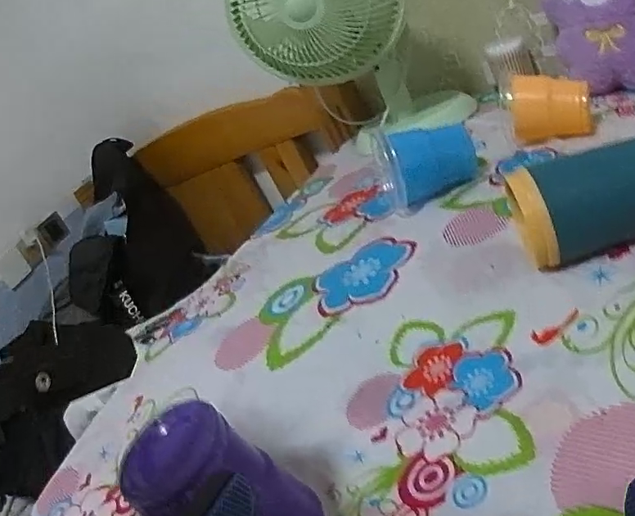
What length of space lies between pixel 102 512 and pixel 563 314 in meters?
0.329

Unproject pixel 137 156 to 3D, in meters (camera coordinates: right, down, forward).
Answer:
(-0.431, -0.245, 1.121)

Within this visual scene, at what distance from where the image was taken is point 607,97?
1.589 feet

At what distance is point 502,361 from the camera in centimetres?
24.0

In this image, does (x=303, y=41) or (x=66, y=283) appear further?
(x=66, y=283)

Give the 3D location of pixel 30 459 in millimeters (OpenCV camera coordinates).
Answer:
(-630, 377, 876)

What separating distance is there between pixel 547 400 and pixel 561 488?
49mm

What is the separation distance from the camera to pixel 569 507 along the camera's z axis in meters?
0.156

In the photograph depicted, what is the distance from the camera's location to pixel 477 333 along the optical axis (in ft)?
0.876

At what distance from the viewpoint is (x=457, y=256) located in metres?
0.344

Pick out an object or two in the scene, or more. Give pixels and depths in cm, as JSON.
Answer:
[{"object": "blue cup", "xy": [425, 163], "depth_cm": 41.5}, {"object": "orange cup", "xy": [548, 107], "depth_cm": 41.1}]

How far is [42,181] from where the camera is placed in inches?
59.18

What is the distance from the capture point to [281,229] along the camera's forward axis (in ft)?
1.848

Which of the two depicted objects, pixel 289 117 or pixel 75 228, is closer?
pixel 289 117

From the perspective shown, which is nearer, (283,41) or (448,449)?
(448,449)

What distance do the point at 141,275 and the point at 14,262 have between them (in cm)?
55.9

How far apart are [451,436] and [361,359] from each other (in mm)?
93

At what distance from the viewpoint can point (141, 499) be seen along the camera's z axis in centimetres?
17.4
